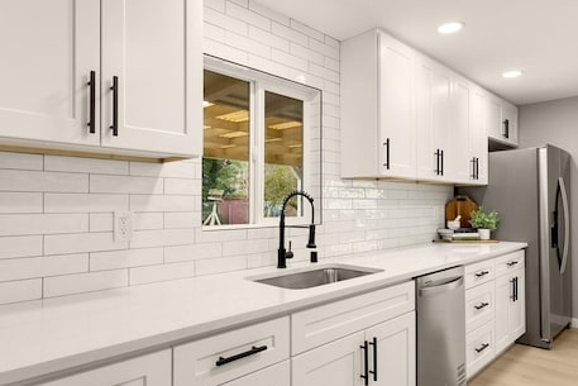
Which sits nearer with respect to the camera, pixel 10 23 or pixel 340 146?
pixel 10 23

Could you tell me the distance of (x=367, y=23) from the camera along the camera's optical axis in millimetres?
2600

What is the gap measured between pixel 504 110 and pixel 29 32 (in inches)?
170

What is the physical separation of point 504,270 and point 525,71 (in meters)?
1.68

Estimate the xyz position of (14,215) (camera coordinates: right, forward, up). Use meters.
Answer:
(-0.97, 1.50, -0.08)

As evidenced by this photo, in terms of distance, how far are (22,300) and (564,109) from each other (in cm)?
492

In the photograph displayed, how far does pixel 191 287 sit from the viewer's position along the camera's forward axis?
5.77ft

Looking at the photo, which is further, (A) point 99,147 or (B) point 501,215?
(B) point 501,215

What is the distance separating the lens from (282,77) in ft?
8.17

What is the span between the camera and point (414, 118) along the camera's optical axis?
9.64 ft

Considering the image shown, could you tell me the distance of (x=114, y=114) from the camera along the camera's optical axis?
4.64 ft

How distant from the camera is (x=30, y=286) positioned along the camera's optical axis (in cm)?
151

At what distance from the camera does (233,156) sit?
239 centimetres

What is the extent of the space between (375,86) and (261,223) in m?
1.13

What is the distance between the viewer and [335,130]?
9.22 ft

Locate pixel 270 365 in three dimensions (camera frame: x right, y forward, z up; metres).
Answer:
(-0.06, 1.42, -0.60)

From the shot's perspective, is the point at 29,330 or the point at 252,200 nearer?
the point at 29,330

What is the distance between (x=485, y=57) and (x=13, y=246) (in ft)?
10.6

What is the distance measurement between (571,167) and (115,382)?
4.68m

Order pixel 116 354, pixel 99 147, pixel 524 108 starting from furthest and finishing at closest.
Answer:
pixel 524 108
pixel 99 147
pixel 116 354

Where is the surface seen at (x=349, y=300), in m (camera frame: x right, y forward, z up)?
(0.26, 1.75, -0.46)

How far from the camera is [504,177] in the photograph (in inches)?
151

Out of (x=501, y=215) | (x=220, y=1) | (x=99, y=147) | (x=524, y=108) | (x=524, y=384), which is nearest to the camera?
(x=99, y=147)
